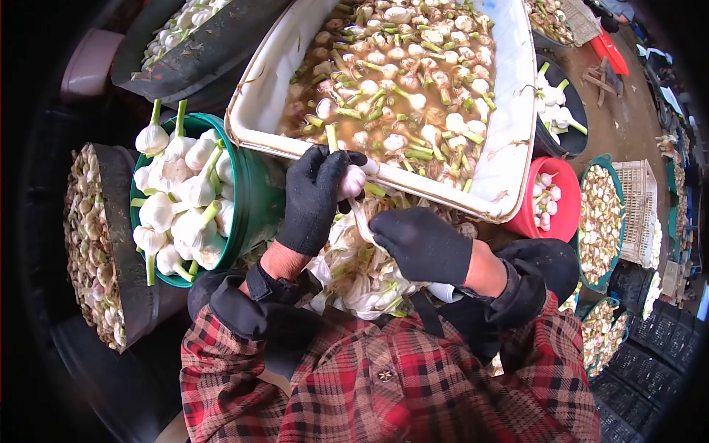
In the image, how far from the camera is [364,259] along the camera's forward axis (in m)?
0.369

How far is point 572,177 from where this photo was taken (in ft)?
1.501

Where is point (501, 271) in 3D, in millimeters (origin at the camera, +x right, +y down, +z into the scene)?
(147, 48, 221)

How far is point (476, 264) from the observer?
21.3 centimetres

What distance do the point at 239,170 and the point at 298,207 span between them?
162 millimetres

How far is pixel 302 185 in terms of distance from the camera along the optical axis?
0.209m

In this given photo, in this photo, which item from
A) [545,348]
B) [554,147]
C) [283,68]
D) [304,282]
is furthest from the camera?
[554,147]

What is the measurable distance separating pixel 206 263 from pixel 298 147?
247 mm

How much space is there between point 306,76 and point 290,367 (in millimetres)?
571

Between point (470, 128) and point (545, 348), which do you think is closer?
point (545, 348)

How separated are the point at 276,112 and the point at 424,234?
0.381 metres

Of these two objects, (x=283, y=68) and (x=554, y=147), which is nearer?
(x=283, y=68)

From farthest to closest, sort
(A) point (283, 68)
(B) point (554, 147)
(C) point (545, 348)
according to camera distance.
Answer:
(B) point (554, 147), (A) point (283, 68), (C) point (545, 348)

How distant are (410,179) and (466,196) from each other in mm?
91

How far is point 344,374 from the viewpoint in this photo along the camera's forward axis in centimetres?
22.2

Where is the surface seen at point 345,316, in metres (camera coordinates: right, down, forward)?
(-0.047, 0.163, 0.400)

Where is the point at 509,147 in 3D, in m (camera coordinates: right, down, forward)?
(0.243, -0.142, 0.326)

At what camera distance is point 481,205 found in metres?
0.311

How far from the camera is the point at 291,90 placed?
400 mm

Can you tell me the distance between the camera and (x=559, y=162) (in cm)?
48.6

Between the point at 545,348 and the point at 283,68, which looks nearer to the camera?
the point at 545,348

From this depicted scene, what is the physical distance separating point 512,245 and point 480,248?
0.200 meters

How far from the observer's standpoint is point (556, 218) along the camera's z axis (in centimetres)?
54.1
